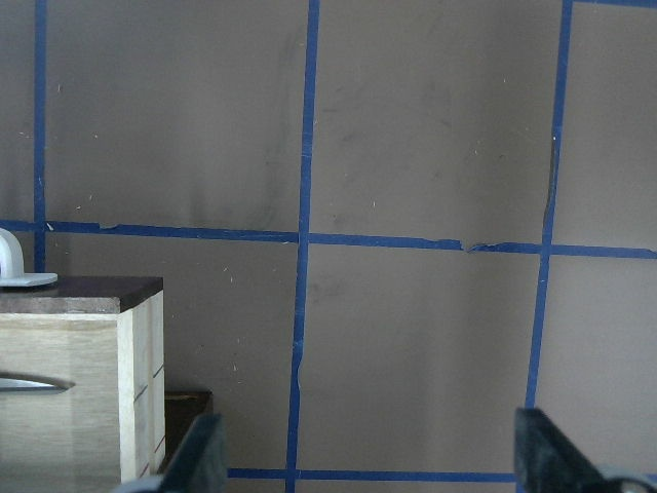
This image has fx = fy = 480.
Input: Pixel (368, 114) to pixel (140, 29), how far? Answer in mm. Roughly is fine.
Output: 219 mm
Input: Now determine: pixel (630, 470) or pixel (54, 415), which is farther from the camera?
Output: Pixel (630, 470)
Input: Is the camera more than 300 mm away from pixel (368, 114)? Reply YES or NO.
Output: YES
